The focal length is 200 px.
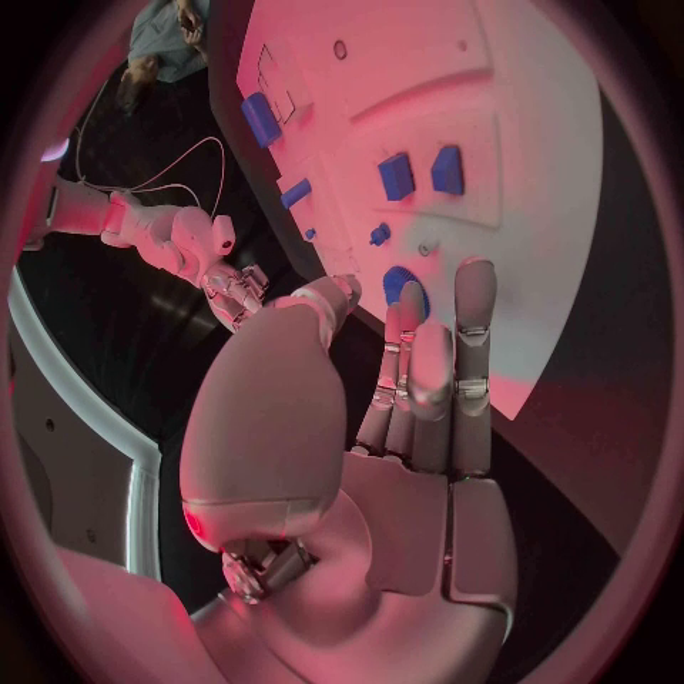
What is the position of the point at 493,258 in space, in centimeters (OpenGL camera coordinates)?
(9.9, 4.5, -10.2)

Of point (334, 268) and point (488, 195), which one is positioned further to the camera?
point (334, 268)

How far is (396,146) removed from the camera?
4.01 inches

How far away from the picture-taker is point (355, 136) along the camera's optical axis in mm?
125

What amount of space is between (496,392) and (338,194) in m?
0.249

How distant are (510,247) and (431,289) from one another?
93 millimetres

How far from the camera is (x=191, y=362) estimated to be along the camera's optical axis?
0.962m

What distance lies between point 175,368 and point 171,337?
0.153m

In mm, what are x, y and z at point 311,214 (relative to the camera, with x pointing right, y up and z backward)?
(-52, 156, -266)

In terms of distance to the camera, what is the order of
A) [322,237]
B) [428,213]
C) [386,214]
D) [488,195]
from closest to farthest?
[488,195] → [428,213] → [386,214] → [322,237]

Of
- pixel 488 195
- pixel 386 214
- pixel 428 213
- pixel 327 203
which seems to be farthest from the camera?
pixel 327 203

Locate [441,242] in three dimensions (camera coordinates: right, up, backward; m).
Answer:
(0.075, 0.063, -0.134)

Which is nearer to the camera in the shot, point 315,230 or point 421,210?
point 421,210

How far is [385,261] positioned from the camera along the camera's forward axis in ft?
0.717

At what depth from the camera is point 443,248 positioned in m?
0.135

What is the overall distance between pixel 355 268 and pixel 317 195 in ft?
0.342

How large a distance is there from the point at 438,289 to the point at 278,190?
1.197 ft

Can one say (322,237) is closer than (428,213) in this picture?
No

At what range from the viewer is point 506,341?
0.411 ft

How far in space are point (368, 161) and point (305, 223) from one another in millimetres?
198

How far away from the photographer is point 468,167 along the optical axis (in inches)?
2.99

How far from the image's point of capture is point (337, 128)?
133 mm

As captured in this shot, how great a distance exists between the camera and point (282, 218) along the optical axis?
0.444 metres
